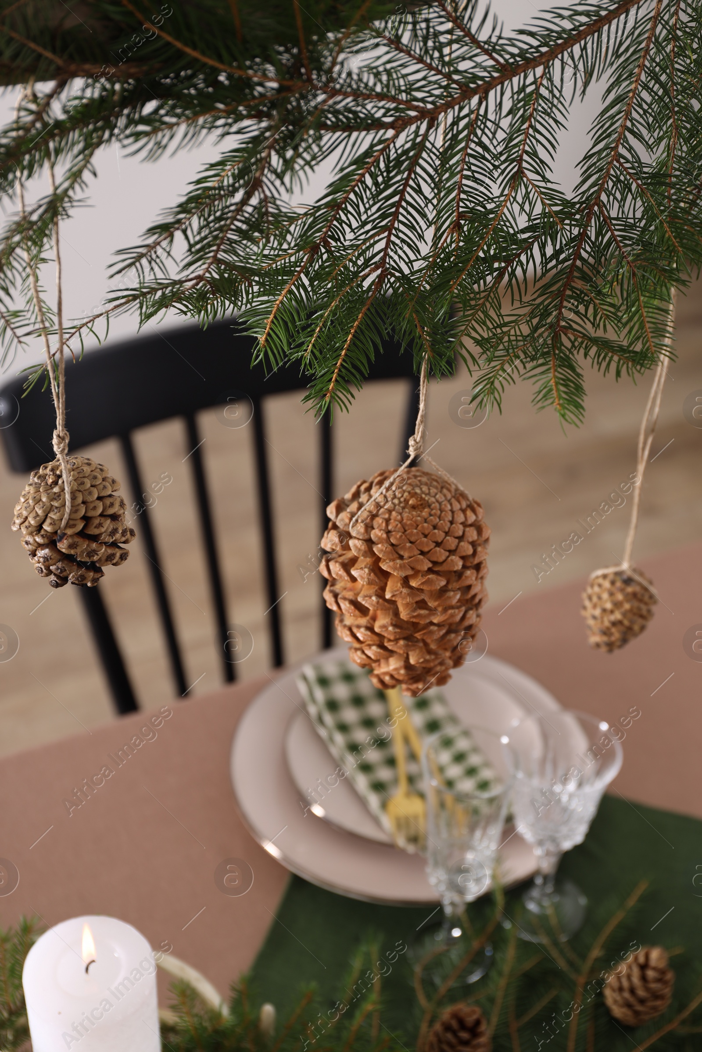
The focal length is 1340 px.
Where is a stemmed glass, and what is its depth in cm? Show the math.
Location: (461, 845)
Endpoints: (438, 979), (474, 727)
Size in the image = √((474 - 438)² + (979 - 727)²) = 255 px
Actual size ≈ 18.0 cm
Depth = focal length · actual size / size in the image = 1340 · 18.0 / 255 = 94.6 cm
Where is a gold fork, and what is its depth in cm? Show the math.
Location: (404, 798)
Endpoints: (394, 689), (410, 851)
Size in the image = √((410 - 394)² + (851 - 689)²) = 163 px
Actual size ≈ 12.4 cm
Depth = focal length · actual size / size in the image = 1340 · 12.4 / 163 = 101.9 cm
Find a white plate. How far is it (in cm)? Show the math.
Location: (335, 843)
Endpoints: (246, 824), (559, 707)
Size in the image = √((559 - 246)² + (824 - 707)²) = 334 px
Actual size ≈ 25.7 cm
Depth = focal length · actual size / size in the image = 1340 · 25.7 / 334 = 103.1 cm
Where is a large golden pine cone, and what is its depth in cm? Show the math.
Location: (406, 577)
Endpoints: (406, 469), (408, 694)
Size in the image = √((408 - 406)² + (694 - 469)²) = 225 px
Actual size ≈ 10.7 cm
Depth = focal length · actual size / size in the image = 1340 · 10.7 / 225 = 63.7 cm
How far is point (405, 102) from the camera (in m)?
0.596
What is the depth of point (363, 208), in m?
0.599
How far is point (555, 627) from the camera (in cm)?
121.8
